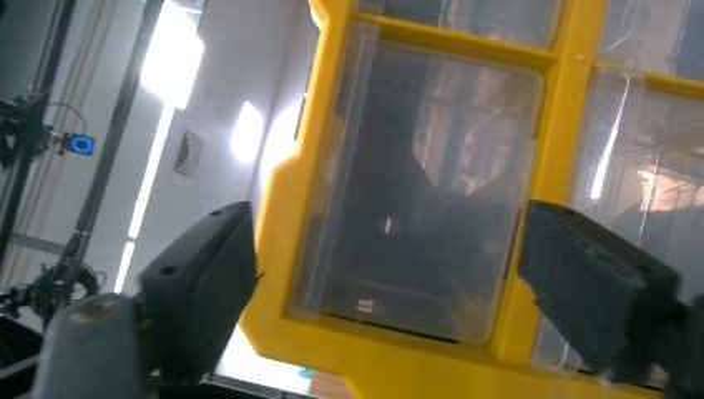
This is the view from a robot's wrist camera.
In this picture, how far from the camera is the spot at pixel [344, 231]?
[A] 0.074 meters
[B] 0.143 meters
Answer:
[B] 0.143 meters
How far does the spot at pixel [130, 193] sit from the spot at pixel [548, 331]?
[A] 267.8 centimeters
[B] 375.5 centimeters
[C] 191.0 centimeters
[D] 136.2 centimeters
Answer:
[A] 267.8 centimeters
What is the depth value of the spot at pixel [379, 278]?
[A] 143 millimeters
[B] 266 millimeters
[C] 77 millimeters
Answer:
[A] 143 millimeters
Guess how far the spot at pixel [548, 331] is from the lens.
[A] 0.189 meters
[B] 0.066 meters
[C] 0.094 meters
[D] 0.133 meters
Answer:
[D] 0.133 meters
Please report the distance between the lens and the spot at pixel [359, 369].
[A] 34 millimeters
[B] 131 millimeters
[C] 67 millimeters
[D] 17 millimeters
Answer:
[B] 131 millimeters
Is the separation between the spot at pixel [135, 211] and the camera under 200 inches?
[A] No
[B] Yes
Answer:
[B] Yes
